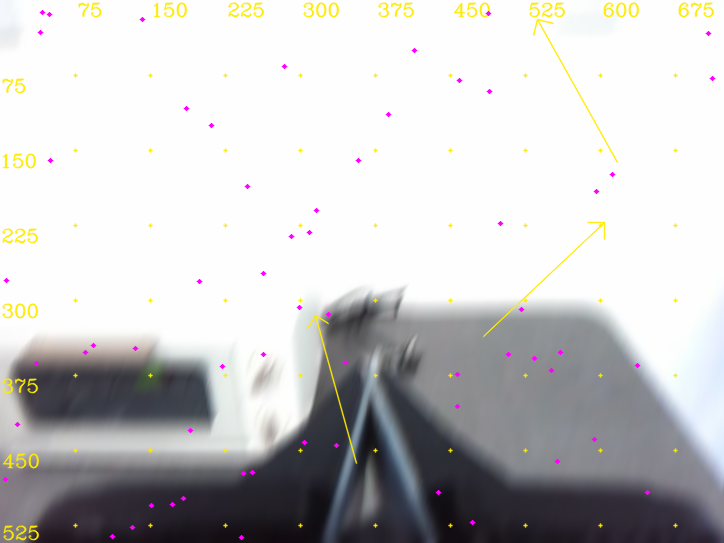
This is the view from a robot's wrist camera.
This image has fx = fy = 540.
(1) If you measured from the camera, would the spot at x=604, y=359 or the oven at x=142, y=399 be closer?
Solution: The oven at x=142, y=399.
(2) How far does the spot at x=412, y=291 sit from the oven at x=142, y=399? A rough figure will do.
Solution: 49 centimetres.
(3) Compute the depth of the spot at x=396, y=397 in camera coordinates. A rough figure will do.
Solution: 11 centimetres.
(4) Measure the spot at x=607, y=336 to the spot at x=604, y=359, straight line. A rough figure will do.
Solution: 7 centimetres.
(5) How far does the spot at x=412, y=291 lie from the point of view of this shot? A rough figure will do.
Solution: 96 centimetres.
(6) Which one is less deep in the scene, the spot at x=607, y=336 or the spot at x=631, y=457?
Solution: The spot at x=631, y=457.
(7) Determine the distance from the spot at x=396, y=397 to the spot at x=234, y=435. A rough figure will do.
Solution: 57 centimetres.
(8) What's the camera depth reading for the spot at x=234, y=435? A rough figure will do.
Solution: 64 centimetres.
